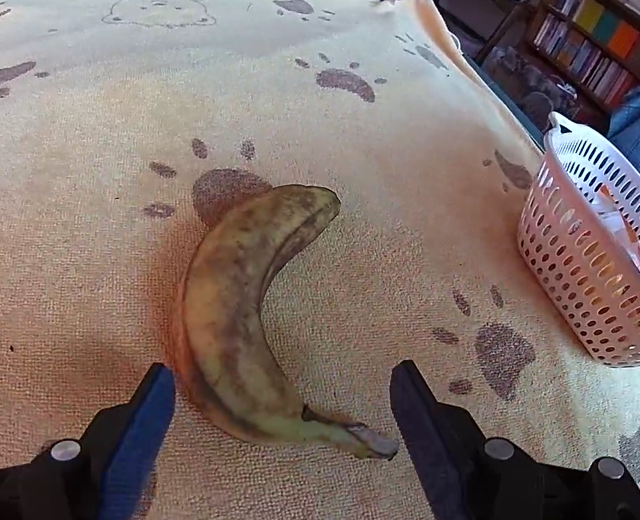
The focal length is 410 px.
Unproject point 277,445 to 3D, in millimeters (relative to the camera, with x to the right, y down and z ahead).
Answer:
(-13, 60, 123)

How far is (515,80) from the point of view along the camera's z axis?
5.608ft

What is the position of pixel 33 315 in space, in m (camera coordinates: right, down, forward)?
(-0.106, 0.021, 0.125)

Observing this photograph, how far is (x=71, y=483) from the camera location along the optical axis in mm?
59

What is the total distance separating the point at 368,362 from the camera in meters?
0.164

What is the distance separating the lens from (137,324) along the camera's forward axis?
0.460 ft

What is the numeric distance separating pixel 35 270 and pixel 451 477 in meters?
0.159

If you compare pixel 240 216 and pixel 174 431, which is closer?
pixel 174 431

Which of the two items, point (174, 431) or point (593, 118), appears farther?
point (593, 118)

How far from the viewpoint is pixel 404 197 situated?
0.233m

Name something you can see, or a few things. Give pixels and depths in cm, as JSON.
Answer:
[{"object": "yellow paw-print towel", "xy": [20, 236], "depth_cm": 13.9}, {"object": "spotted banana", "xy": [240, 303], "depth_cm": 13.4}]

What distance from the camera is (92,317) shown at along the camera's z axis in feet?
0.442

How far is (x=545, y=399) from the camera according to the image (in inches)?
7.18

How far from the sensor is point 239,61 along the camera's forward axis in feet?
0.852

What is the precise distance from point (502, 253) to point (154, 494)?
0.223 meters

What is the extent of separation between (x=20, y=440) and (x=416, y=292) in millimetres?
180

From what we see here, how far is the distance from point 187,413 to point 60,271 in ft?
0.249

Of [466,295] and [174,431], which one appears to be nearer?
[174,431]
